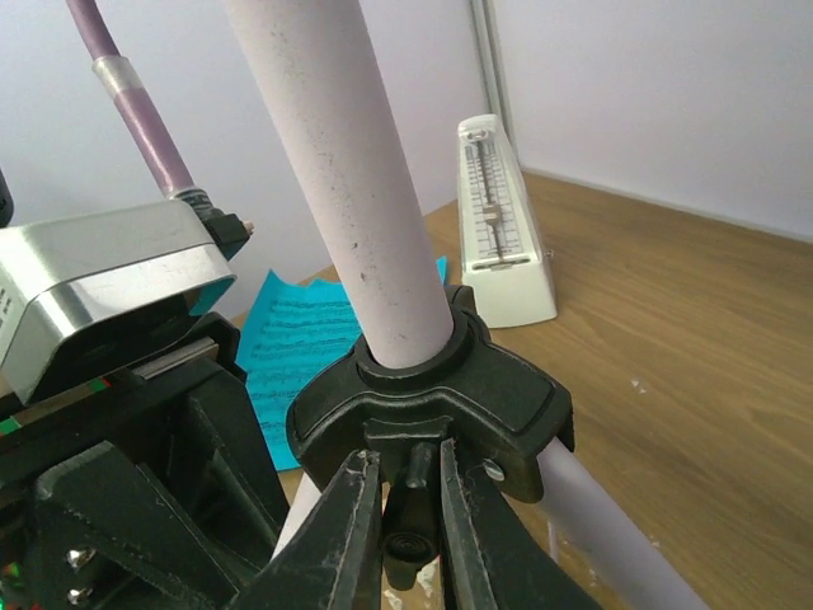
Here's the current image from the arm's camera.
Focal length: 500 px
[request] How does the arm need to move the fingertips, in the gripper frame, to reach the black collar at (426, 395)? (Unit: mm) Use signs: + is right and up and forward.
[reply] [+3, +14, +8]
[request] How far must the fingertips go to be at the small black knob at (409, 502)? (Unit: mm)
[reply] 9
